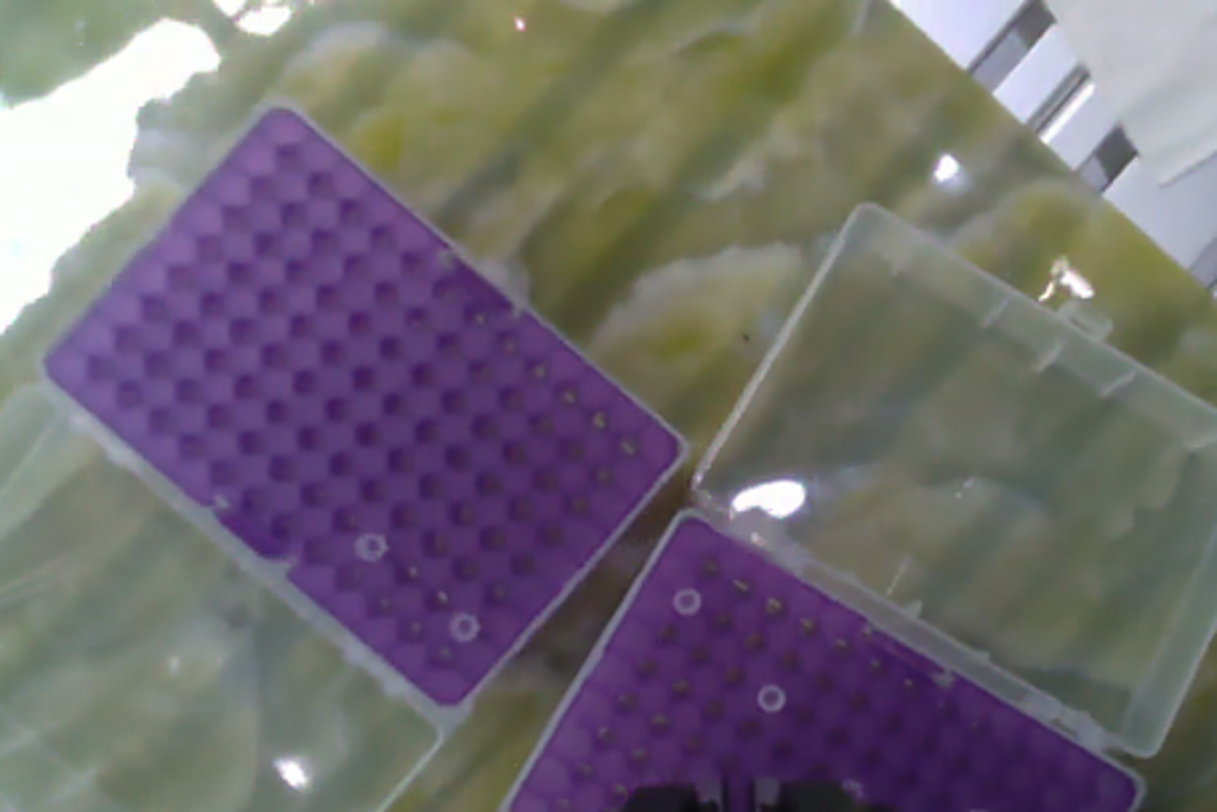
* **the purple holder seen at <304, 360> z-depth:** 26.9 centimetres
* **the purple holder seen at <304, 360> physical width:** 7.9 centimetres
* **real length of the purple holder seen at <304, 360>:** 12.0 centimetres
